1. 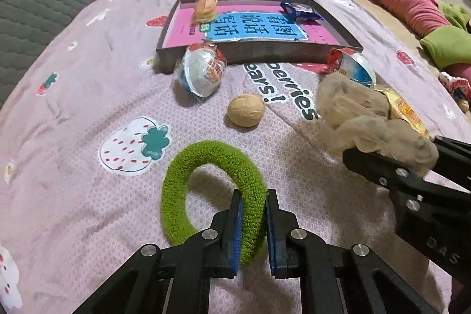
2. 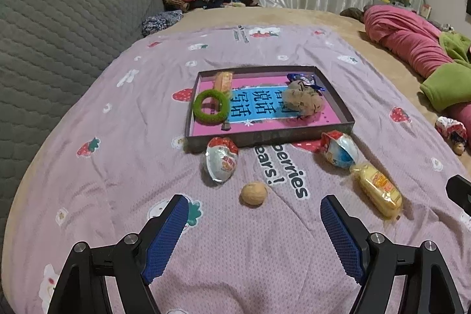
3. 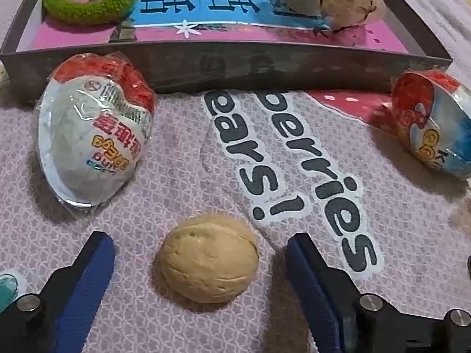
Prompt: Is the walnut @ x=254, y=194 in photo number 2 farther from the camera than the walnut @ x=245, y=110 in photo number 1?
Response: yes

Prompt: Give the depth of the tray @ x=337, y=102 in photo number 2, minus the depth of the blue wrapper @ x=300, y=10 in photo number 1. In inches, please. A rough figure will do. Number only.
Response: 3

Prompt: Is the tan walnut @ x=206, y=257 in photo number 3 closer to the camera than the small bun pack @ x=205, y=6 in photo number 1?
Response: yes

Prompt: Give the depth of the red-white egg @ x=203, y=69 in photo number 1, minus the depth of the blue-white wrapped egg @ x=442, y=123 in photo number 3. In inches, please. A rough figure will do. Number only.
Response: 2

